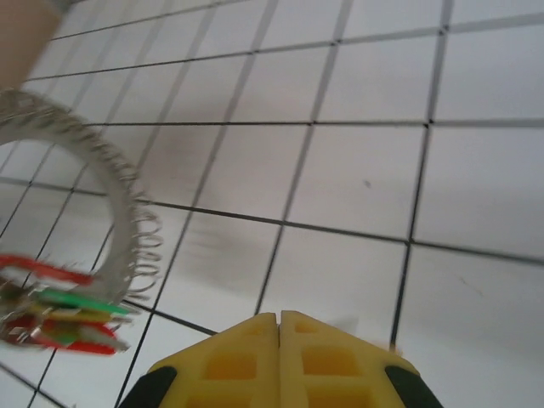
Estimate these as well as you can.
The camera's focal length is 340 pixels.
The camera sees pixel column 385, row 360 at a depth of 6 centimeters.
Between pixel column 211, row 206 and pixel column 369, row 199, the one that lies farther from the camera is pixel column 211, row 206.
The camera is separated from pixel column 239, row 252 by 29 centimeters.
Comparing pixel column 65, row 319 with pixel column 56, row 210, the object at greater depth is pixel column 56, row 210.
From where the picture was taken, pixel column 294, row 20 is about 38 centimeters away.
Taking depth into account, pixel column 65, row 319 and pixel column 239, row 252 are 15 centimeters apart.
